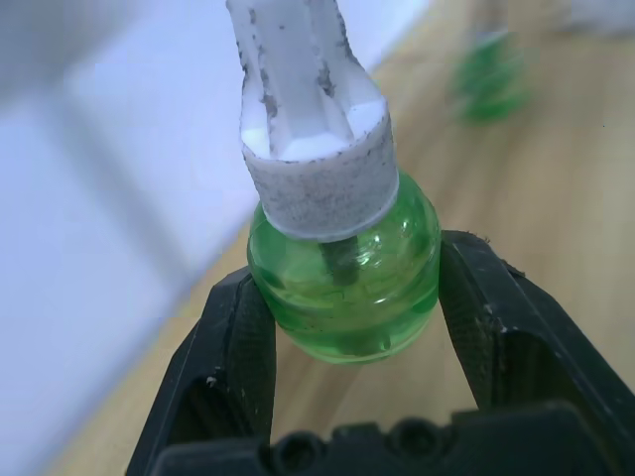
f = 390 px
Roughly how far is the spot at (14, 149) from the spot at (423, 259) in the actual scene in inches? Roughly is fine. 7 inches.
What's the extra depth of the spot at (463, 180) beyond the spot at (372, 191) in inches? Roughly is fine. 7 inches.
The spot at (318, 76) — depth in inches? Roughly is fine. 2 inches.
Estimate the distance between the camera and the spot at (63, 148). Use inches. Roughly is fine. 7 inches.
